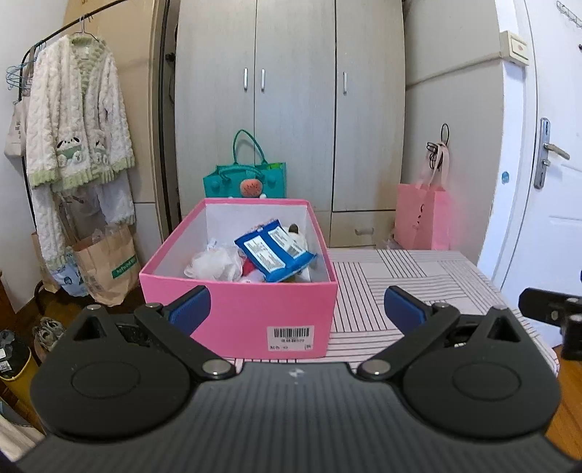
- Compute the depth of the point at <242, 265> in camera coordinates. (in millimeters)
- About 406mm from the camera.
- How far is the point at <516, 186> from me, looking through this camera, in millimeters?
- Its depth is about 590mm.
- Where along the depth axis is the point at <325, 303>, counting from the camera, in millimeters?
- About 259mm from the camera.
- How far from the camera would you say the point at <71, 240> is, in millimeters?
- The point at <71, 240> sits about 1160mm away.
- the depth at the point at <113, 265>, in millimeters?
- About 1026mm.
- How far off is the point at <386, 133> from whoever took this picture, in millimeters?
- Approximately 1165mm.
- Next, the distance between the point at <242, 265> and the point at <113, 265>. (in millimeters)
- My estimate is 973mm.
